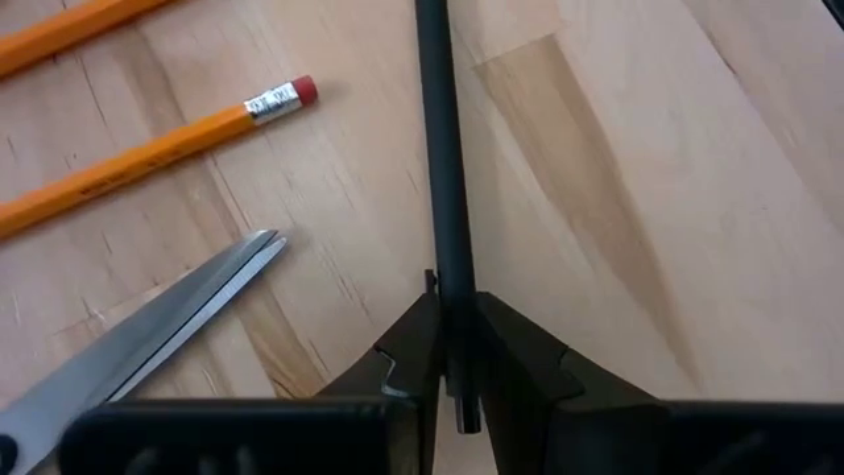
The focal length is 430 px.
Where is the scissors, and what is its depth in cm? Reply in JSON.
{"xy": [110, 368], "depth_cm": 10.1}
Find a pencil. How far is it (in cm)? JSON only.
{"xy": [115, 172], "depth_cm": 10.7}
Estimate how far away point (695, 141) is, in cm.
13.1
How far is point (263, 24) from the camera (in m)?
0.121
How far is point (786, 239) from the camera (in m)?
0.129
